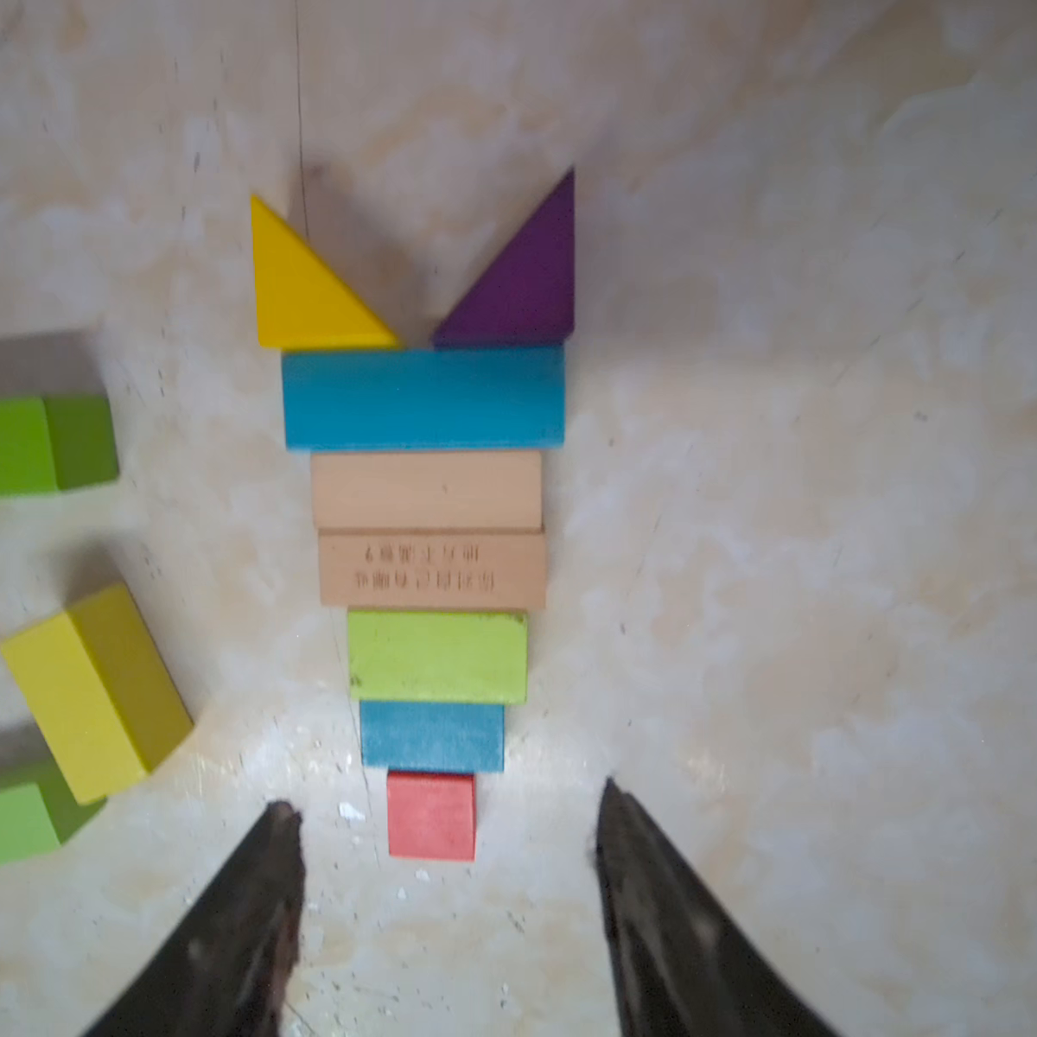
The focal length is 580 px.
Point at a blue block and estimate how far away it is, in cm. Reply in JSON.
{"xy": [391, 397], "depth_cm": 18.3}
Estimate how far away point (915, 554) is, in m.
0.188
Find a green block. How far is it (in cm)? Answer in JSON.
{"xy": [420, 657], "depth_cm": 19.4}
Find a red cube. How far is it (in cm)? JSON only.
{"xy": [431, 801], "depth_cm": 20.0}
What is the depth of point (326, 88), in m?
0.188
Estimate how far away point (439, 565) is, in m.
0.190
